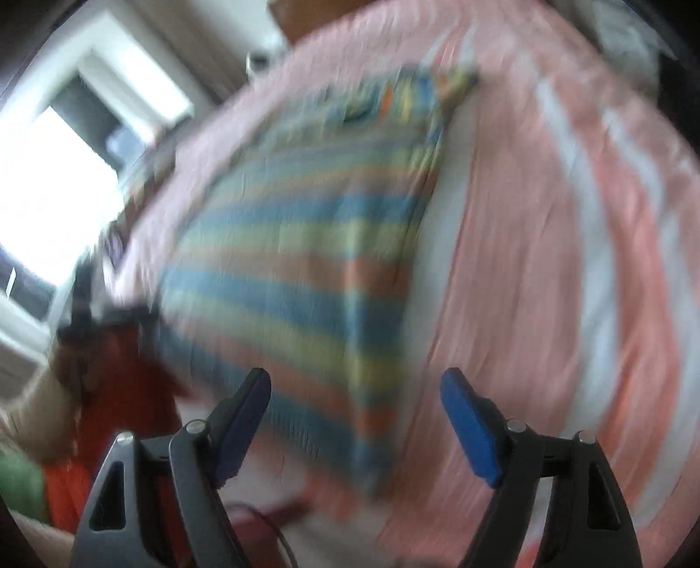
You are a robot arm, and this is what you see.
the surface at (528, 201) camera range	5.9 inches
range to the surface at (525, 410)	4.1 inches
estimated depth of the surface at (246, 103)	26.5 inches
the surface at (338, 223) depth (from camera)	7.8 inches
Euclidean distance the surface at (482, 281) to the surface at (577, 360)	2.8 inches
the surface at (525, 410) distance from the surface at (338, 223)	6.9 inches
